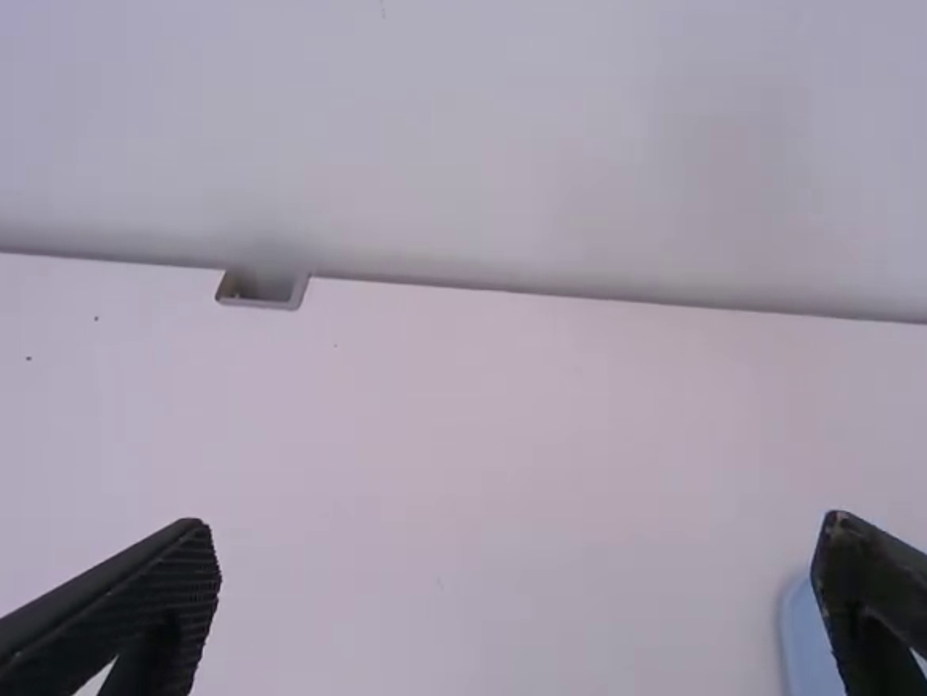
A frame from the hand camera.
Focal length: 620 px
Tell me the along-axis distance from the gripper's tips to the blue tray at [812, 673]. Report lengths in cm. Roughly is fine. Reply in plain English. The fingertips would come level with the blue tray at [812, 673] after a forward move of 14 centimeters.
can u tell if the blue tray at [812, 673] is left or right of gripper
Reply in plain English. Horizontally, the blue tray at [812, 673] is offset from the gripper to the right.
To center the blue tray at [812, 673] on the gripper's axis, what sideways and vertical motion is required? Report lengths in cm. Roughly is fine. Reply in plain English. To line the gripper up with the blue tray at [812, 673] in its own frame, it should move 16 centimeters right and 23 centimeters down.
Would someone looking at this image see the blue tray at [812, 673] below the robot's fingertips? Yes.
